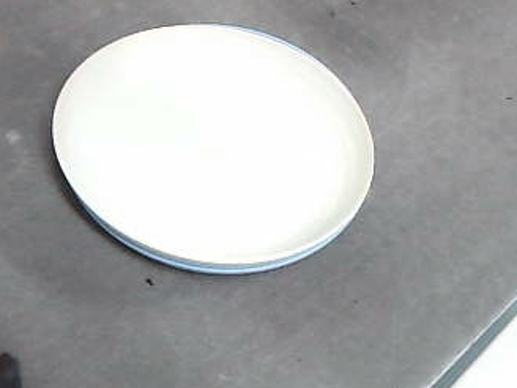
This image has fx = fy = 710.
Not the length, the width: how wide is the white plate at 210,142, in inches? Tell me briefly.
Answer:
Measured across, the white plate at 210,142 comes to 8.1 in.
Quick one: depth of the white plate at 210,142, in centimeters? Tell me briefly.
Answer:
The white plate at 210,142 lies at roughly 48.0 cm from the camera.
